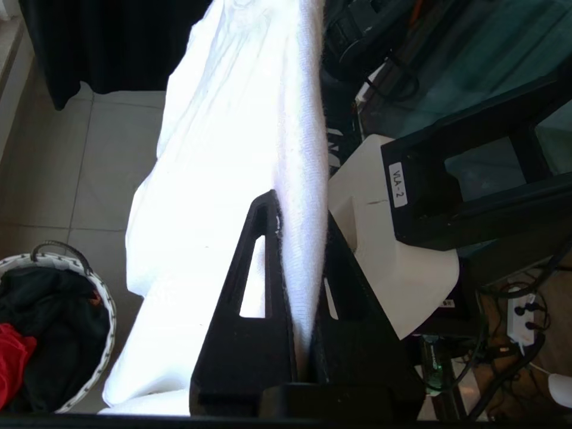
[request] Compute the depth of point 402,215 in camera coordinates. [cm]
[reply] 30.2 centimeters
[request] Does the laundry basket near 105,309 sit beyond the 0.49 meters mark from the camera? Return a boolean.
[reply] True
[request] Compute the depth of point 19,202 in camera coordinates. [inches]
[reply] 49.3 inches
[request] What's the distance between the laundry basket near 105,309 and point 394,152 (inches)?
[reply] 33.4 inches
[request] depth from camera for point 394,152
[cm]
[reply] 33.0 centimeters
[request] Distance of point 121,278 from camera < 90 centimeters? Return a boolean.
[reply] False
